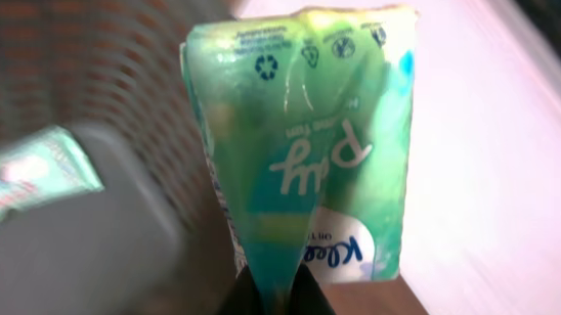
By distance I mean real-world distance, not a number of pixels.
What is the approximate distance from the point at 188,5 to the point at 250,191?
253mm

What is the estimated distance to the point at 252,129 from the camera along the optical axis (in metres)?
0.076

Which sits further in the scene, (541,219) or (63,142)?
(541,219)

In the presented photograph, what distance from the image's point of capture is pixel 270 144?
0.077 meters

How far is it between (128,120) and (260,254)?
0.375 metres

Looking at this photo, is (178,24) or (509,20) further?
(509,20)

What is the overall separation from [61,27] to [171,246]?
0.263 metres

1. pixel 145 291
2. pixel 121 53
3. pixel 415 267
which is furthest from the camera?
pixel 415 267

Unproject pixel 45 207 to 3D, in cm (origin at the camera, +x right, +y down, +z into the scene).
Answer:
(-25.8, 5.4, 35.3)

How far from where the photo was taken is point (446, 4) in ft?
1.432

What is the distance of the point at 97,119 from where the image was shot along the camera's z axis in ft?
1.340

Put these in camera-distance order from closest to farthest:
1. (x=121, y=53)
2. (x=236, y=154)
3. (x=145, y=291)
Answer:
1. (x=236, y=154)
2. (x=121, y=53)
3. (x=145, y=291)

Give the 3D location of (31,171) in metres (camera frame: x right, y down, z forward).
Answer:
(-0.261, 0.014, 0.336)

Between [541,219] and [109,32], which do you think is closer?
[109,32]

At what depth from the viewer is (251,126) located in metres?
0.076

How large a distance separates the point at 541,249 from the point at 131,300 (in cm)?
54.8

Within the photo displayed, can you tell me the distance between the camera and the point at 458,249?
0.553 metres

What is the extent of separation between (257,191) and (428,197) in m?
0.536

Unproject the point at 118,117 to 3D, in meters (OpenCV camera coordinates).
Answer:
(-0.202, -0.050, 0.407)

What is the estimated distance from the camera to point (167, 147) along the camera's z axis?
1.249 ft

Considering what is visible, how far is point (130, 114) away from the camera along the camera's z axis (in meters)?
0.394

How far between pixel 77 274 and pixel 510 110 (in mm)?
553

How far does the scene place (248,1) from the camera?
628 millimetres
